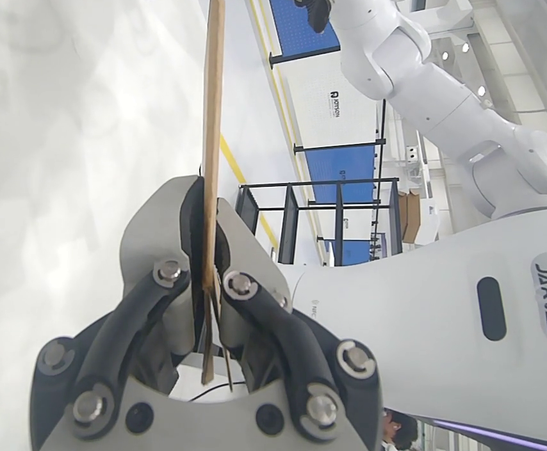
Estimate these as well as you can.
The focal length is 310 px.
From the viewpoint of this photo, pixel 133,279 is 0.087 meters away.
The distance from pixel 294,380 to pixel 242,277 is 0.031 meters.
Behind pixel 211,225, at a greater camera distance, sits pixel 59,286, by 0.150 meters.
The distance between the lens and pixel 294,380 is 0.067 meters.
Between pixel 59,286 and pixel 133,279, the distance is 0.236 meters.
In the depth comparison of pixel 76,385 and pixel 77,50, the closer one is pixel 76,385.
Measured from the camera, pixel 242,277 is 0.089 meters away.
